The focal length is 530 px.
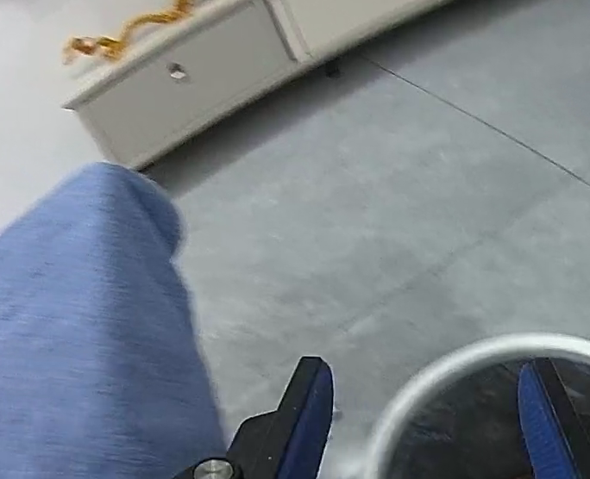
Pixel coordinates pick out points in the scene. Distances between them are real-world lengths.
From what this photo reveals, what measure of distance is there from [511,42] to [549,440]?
1.54m

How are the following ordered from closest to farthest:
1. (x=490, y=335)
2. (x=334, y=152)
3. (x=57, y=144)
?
(x=490, y=335)
(x=334, y=152)
(x=57, y=144)

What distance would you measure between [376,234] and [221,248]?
0.40 m

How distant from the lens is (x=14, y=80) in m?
1.55

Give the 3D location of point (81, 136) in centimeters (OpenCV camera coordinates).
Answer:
(-75.7, -34.5, 172.3)

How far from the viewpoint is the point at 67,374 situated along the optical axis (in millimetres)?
315

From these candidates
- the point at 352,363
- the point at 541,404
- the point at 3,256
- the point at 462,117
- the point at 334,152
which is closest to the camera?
the point at 541,404

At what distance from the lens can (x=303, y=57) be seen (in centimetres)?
152.8

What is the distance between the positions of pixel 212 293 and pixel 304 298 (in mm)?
242

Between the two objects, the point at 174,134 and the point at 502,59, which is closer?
the point at 502,59

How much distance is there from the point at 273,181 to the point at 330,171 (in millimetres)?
167

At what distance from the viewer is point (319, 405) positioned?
0.11 meters

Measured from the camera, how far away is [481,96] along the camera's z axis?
1232 millimetres

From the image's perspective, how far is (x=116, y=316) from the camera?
34.1 centimetres

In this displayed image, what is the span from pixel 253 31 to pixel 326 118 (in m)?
0.33

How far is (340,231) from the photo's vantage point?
1084 mm

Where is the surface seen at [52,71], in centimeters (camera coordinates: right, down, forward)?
(-83.8, -53.8, 158.5)

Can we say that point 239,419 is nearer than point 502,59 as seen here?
Yes

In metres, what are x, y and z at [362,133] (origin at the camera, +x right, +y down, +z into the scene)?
(0.168, -0.272, 1.336)

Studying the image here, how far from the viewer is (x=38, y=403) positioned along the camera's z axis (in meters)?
0.31

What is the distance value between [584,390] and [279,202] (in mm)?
948

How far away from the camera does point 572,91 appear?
108.9 cm

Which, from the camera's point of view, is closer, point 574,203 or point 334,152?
point 574,203
